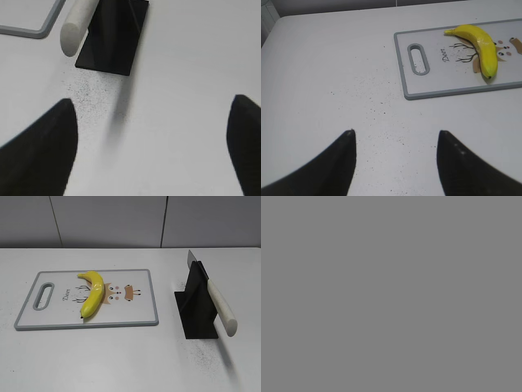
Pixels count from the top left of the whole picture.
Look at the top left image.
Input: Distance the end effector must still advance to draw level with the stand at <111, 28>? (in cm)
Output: Roughly 27.3 cm.
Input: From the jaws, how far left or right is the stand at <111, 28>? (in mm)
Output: I'd say 52 mm to the left.
